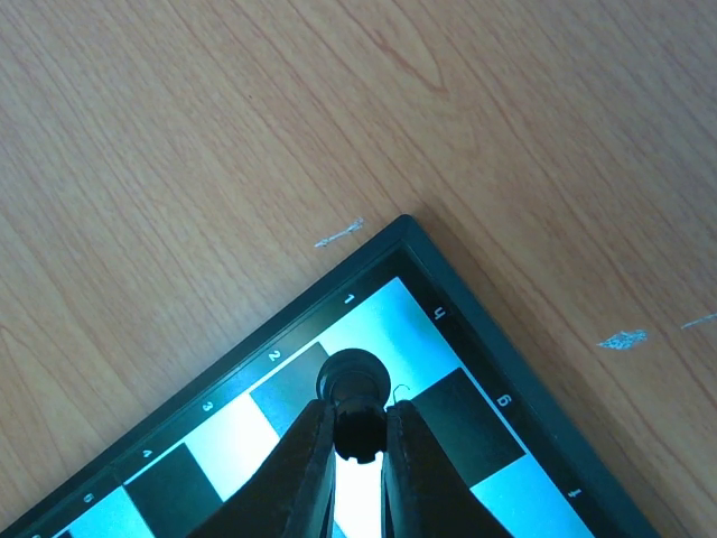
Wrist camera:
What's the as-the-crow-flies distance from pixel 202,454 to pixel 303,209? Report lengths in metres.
0.093 m
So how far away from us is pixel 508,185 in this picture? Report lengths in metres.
0.141 m
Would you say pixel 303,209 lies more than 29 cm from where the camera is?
no
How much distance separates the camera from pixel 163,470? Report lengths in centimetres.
15.6 cm
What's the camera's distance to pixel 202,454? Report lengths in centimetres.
15.1 cm
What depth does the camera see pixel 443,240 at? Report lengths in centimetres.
14.6 cm
